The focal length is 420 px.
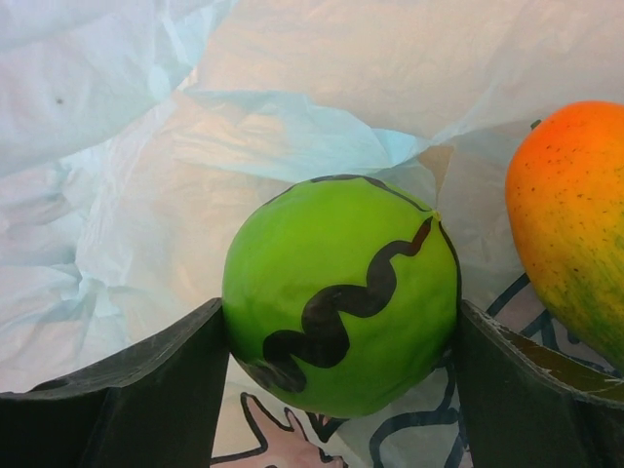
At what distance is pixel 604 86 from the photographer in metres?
0.161

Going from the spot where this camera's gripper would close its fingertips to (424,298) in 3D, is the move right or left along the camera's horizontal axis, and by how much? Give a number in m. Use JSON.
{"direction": "right", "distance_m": 0.020}

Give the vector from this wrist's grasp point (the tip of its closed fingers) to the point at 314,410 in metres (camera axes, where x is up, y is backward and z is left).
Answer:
(-0.026, 0.019, 0.010)

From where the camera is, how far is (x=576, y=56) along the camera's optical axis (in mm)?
169

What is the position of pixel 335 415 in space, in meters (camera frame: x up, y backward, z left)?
(-0.056, -0.129, -0.008)

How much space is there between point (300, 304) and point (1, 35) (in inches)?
15.90

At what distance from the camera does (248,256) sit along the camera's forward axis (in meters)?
0.123

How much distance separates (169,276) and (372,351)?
0.551ft

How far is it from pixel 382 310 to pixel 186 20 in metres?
0.277

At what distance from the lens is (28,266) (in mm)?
316

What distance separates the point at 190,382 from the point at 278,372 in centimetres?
2.7

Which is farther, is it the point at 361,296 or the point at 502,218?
the point at 502,218

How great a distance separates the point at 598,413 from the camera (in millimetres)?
56

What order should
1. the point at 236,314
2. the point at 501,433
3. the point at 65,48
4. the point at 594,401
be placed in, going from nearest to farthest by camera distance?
the point at 594,401, the point at 501,433, the point at 236,314, the point at 65,48

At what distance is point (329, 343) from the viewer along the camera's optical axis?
112 mm

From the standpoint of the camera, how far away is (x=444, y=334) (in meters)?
0.123

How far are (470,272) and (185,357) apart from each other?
120 millimetres

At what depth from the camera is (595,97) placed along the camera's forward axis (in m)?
0.161

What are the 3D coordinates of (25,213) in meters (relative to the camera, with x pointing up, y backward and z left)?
(0.015, -0.331, 0.211)

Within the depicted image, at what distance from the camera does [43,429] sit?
5.5cm

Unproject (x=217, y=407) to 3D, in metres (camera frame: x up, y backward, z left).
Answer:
(-0.050, -0.123, 0.027)

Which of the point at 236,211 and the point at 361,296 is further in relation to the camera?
the point at 236,211

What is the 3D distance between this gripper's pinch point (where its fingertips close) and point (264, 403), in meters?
0.086

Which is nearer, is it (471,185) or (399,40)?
(471,185)

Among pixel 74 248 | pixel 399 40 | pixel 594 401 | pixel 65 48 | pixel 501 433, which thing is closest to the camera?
pixel 594 401

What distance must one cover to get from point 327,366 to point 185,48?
0.855 feet

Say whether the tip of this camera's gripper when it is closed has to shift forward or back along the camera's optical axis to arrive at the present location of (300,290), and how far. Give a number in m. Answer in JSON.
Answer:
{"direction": "back", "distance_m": 0.035}
